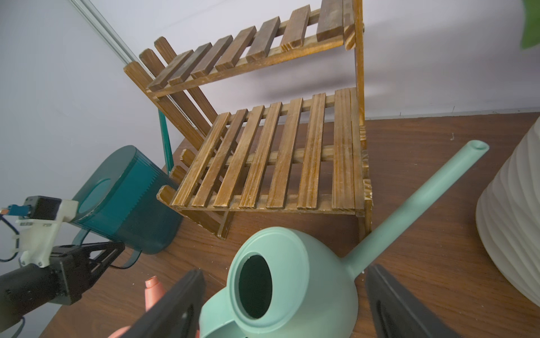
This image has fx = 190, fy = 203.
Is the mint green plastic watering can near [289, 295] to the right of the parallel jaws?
Yes.
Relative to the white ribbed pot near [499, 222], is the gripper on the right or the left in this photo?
left
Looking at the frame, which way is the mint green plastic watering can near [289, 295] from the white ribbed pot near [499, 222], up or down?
down
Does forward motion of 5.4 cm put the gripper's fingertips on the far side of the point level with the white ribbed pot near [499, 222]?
No.
